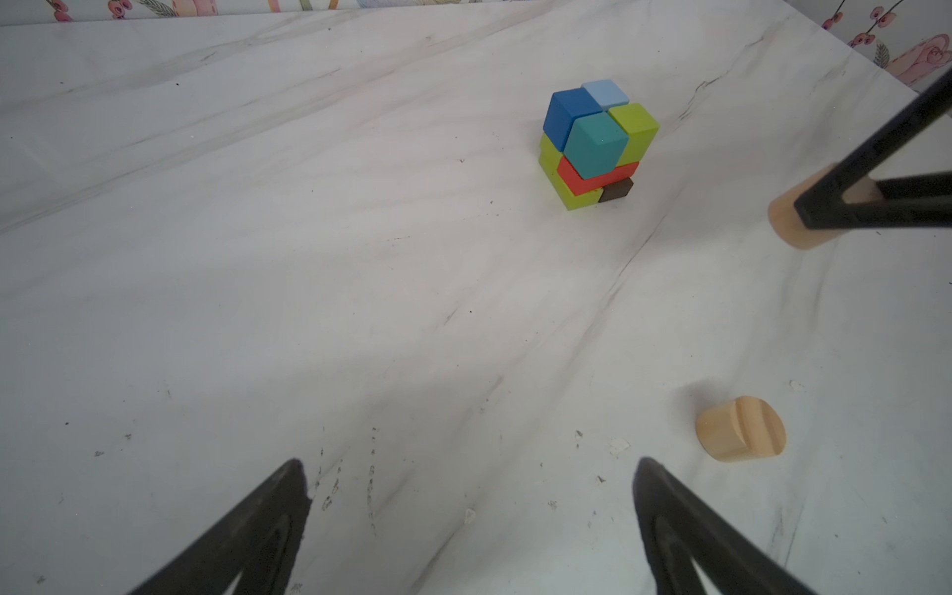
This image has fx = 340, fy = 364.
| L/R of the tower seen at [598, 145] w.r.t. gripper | Right |
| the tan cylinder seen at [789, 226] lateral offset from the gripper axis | Right by 16 centimeters |
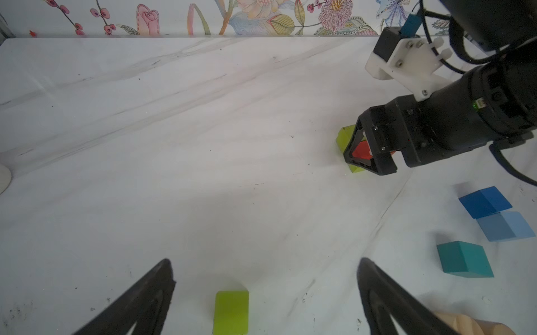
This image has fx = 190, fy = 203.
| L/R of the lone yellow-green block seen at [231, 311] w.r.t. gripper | Left |
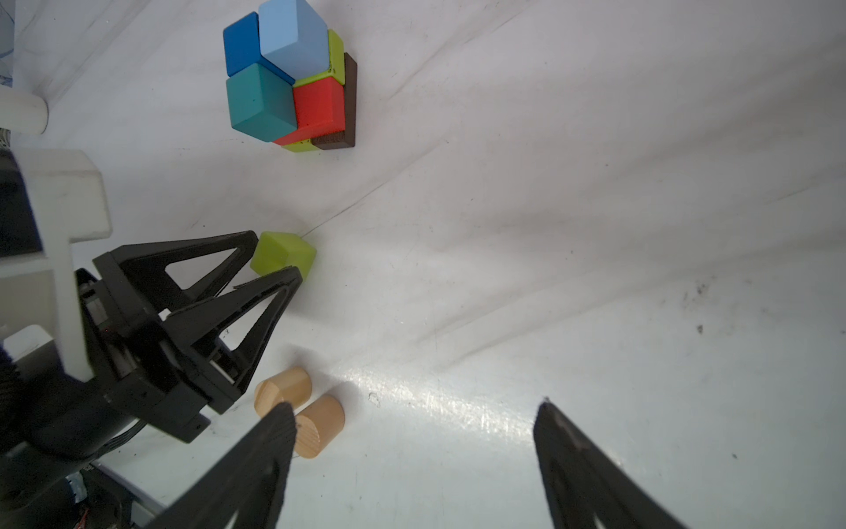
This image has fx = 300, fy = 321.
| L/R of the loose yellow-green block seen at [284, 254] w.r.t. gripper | Left |
